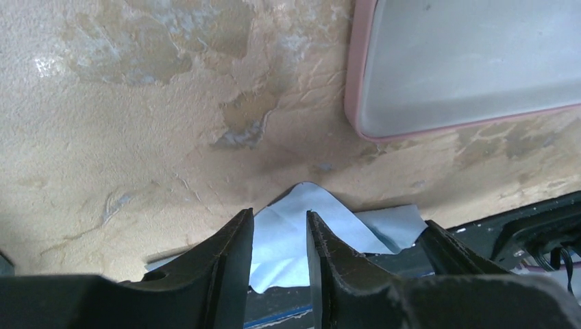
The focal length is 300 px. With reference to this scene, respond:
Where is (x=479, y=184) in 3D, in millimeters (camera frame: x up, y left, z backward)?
(-12, -127, -201)

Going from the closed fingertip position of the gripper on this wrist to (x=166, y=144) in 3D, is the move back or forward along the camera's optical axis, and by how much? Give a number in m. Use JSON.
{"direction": "back", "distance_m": 0.028}

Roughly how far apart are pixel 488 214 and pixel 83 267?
0.287 meters

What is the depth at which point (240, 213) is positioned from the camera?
13.7cm

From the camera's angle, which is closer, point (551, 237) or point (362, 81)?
point (362, 81)

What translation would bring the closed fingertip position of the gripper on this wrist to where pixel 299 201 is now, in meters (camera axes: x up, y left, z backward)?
(0.005, -0.010, -0.015)

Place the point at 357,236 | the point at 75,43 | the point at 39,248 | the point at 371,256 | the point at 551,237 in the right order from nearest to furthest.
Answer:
1. the point at 75,43
2. the point at 39,248
3. the point at 357,236
4. the point at 371,256
5. the point at 551,237

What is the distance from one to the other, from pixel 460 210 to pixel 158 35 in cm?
22.3

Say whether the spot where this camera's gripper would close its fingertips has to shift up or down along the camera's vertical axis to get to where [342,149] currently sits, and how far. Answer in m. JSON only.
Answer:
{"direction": "up", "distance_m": 0.033}

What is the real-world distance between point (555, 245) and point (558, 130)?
0.151 meters

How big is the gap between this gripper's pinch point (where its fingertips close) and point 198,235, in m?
0.052

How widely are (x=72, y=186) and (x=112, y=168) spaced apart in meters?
0.020

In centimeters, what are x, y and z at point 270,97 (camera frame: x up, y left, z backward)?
(2.7, 1.0, -11.6)

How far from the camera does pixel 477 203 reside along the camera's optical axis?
0.720 feet

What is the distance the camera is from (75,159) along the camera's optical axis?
11.4cm

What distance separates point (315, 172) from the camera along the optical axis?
0.152 metres

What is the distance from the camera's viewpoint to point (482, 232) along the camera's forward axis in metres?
0.251

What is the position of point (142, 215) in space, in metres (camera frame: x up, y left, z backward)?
(-0.024, 0.075, -0.145)

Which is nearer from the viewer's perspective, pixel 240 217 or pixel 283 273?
pixel 240 217

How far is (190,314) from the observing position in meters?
0.063

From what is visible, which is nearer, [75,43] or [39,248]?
[75,43]

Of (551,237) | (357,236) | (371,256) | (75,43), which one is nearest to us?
(75,43)

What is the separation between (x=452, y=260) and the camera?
15.9cm

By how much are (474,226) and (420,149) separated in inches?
5.01

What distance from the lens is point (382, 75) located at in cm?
11.9

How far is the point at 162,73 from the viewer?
0.327ft
